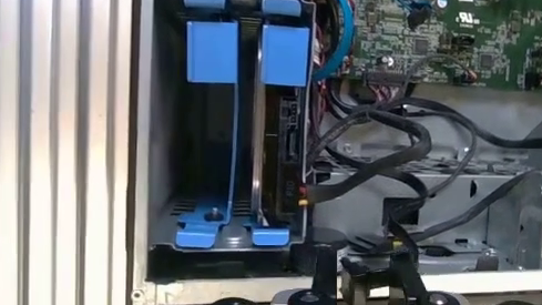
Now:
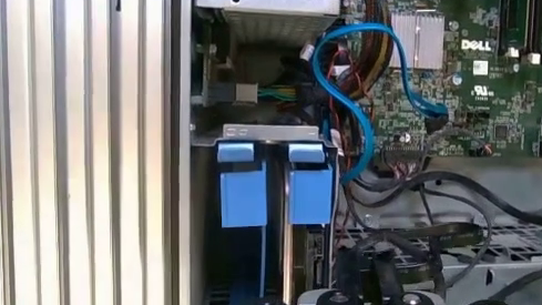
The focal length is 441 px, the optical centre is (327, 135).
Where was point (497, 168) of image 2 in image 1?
[481, 101]
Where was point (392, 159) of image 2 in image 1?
[375, 81]
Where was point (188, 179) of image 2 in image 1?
[152, 16]
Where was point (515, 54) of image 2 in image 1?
out of view
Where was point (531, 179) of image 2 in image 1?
[516, 115]
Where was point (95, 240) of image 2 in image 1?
[60, 156]
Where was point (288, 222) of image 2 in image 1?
[260, 83]
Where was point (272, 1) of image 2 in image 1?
out of view
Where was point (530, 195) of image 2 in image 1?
[515, 132]
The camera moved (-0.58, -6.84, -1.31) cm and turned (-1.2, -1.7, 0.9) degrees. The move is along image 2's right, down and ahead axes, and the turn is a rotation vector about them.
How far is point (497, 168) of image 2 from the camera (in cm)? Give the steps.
Match in image 1: (481, 101)
Lens distortion: small
Corrected for the turn = (481, 101) rotated by (1.2, 1.7, -0.9) degrees = (496, 89)
Disparity in y = 89 - 168 = -79 px
Pixels from centre = 89 - 135 = -46 px
Depth = (focal length * move down - pixels from centre * move ahead) / disparity = (441 * (-6.84) - (-46) * (-1.31)) / (-79) = (-3016.44 - 60.26) / (-79) = -3076.7 / (-79) = 38.9 cm
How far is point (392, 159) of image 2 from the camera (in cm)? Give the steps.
Match in image 1: (375, 81)
Lens distortion: small
Corrected for the turn = (375, 81) rotated by (1.2, 1.7, -0.9) degrees = (388, 71)
Disparity in y = 71 - 159 = -88 px
Pixels from centre = 71 - 135 = -64 px
Depth = (focal length * move down - pixels from centre * move ahead) / disparity = (441 * (-6.84) - (-64) * (-1.31)) / (-88) = (-3016.44 - 83.84) / (-88) = -3100.28 / (-88) = 35.2 cm
